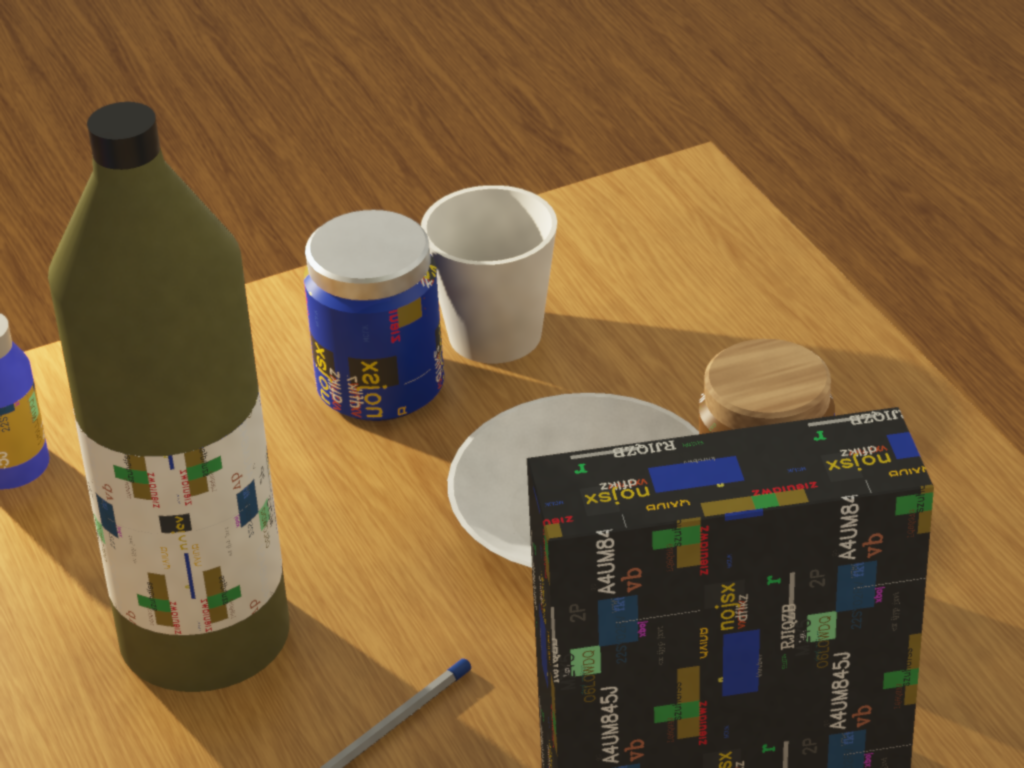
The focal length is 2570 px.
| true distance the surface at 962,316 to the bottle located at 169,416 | 1.81 metres. |
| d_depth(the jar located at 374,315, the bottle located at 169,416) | 0.22 metres. |
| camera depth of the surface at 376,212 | 1.43 metres. |
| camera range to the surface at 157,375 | 1.16 metres. |
